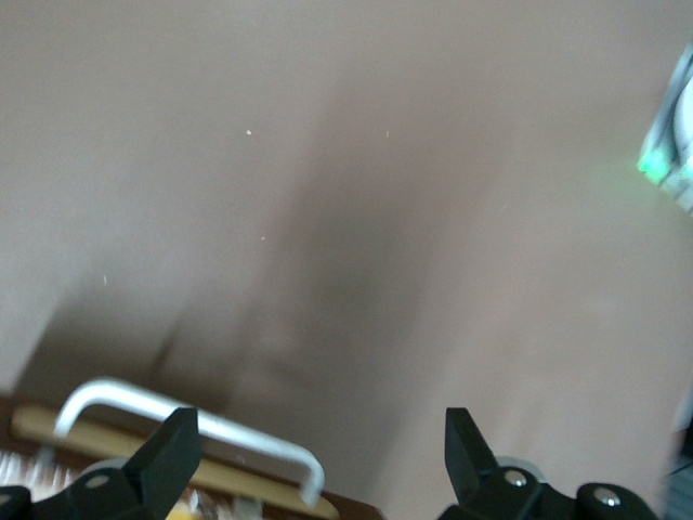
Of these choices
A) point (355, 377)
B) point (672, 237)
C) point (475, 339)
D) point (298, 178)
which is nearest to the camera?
point (298, 178)

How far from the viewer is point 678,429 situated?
2.079ft

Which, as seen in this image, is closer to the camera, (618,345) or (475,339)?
(475,339)

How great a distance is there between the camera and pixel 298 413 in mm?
438

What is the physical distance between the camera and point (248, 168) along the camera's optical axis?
411 mm

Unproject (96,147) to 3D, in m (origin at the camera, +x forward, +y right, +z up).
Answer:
(0.367, -0.223, 0.103)

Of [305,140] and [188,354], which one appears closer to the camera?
[188,354]

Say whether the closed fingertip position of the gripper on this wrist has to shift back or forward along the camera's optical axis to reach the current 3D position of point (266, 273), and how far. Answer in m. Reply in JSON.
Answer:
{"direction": "forward", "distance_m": 0.257}

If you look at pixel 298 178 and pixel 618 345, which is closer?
pixel 298 178

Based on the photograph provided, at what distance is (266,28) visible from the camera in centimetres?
40.9

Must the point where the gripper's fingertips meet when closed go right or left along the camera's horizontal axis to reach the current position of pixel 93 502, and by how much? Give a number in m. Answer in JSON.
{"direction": "left", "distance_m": 0.050}

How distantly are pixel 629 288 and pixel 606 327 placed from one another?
6.8 cm

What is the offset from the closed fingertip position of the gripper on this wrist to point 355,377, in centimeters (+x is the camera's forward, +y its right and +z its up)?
(29.3, 1.7, -6.1)

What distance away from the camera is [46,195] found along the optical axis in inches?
14.02

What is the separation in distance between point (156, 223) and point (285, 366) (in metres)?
0.187

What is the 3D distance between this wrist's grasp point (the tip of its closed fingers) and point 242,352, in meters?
0.271

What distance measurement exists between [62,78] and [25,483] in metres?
0.317

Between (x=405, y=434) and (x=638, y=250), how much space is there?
0.426 m

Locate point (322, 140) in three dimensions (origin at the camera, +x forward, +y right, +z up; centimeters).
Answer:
(43.4, -2.9, 12.9)

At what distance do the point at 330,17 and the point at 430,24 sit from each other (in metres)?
0.117

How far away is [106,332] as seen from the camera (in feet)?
1.232

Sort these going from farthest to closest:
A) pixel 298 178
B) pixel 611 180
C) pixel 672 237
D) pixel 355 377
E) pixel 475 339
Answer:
1. pixel 672 237
2. pixel 611 180
3. pixel 475 339
4. pixel 355 377
5. pixel 298 178

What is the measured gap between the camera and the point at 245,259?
0.414m

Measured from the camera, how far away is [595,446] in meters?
0.577

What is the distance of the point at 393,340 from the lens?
471mm

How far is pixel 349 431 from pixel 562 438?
0.307 meters

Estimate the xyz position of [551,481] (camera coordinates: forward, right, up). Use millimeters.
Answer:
(553, 268, -288)
